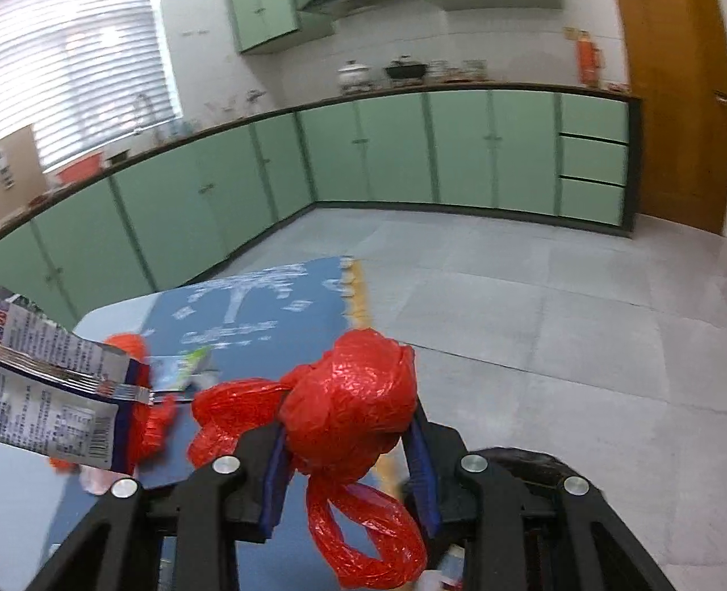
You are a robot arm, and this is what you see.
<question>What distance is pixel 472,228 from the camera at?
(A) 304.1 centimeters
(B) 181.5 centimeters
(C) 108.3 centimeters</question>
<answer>B</answer>
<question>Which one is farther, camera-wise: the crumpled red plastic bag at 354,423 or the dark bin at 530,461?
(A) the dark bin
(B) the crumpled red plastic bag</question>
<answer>A</answer>
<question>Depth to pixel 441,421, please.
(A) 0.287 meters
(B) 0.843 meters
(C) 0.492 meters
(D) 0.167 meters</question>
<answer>B</answer>
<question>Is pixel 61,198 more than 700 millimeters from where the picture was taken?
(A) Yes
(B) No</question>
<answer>A</answer>
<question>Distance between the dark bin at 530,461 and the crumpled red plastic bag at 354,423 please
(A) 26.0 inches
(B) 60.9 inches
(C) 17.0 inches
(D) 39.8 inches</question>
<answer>C</answer>
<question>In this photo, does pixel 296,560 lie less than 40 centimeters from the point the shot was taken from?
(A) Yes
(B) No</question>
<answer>A</answer>
